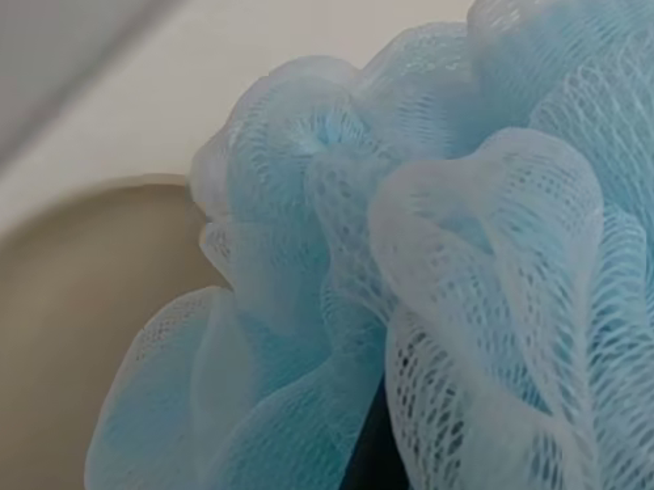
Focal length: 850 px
[request] Camera distance of the spot at pixel (1, 168) (inches)? Round it. Tell me briefly.
[reply] Depth: 14 inches.
[request] i need the depth for the spot at pixel (36, 97)
Use inches. Round it. Tell me briefly.
[reply] 14 inches, roughly.
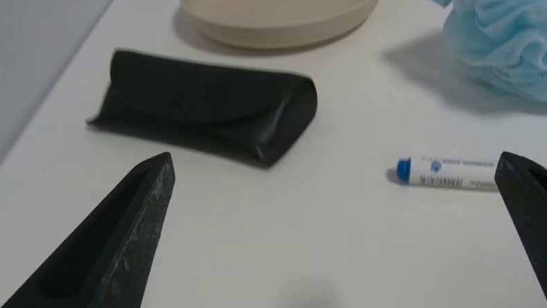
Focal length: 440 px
[request] Camera distance of the spot at pixel (376, 154) (inches)? Round it. Tell me briefly.
[reply] Depth: 12 inches.
[request] i need the depth for the spot at pixel (27, 228)
Use inches. Round it. Tell me briefly.
[reply] 12 inches, roughly.
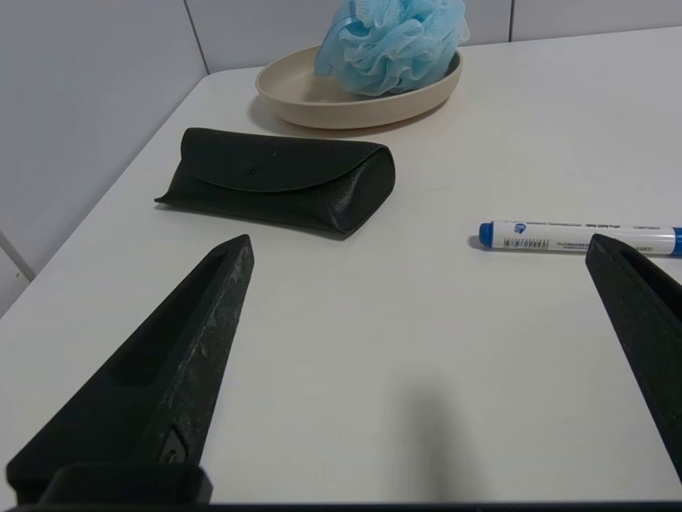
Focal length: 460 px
[request] Camera distance of the spot at pixel (18, 182) (inches)? Round it. Tell me briefly.
[reply] Depth: 13 inches.
[request] i need the depth for the spot at pixel (54, 285)
Use inches. Round it. Tell me briefly.
[reply] 12 inches, roughly.
